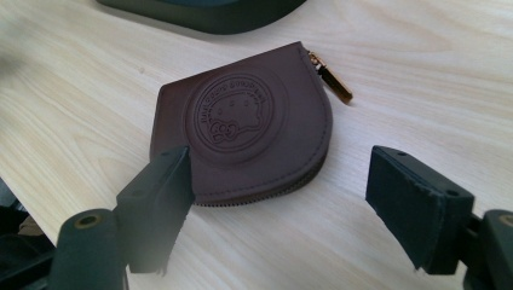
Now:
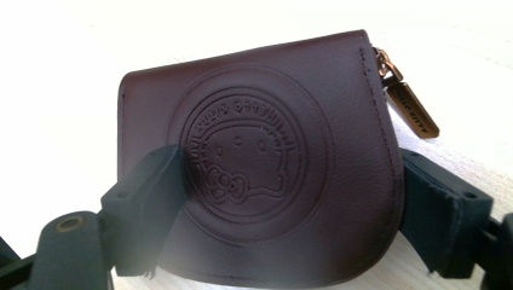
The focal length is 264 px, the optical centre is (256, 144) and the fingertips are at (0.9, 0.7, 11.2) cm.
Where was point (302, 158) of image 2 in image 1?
[270, 105]
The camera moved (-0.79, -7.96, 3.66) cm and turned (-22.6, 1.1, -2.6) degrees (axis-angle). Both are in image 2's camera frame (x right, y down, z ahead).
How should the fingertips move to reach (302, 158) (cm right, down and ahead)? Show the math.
Same point in image 1: (270, 105)
Lens distortion: small
Corrected for the turn = (270, 105) rotated by (22.6, -1.1, 2.6) degrees = (271, -14)
Parallax in y = -14 - 158 = -172 px
Pixels from centre = -14 - 144 = -158 px
Depth = (focal length · move down - pixels from centre · move ahead) / parallax = (264 · (-7.96) - (-158) · 3.66) / (-172) = (-2101.44 - (-578.28)) / (-172) = -1523.16 / (-172) = 8.9 cm
Right of the camera = (x - centre x) · depth / focal length = (302 - 256) · 8.9 / 264 = 1.6 cm
Down from the camera = (y - centre y) · depth / focal length = (158 - 144) · 8.9 / 264 = 0.5 cm
Offset = (right, down, depth) - fingertips = (1.6, 0.5, 8.9) - (0.9, 0.7, 11.2) = (0.7, -0.2, -2.3) cm
Would the fingertips close on that exact spot? yes
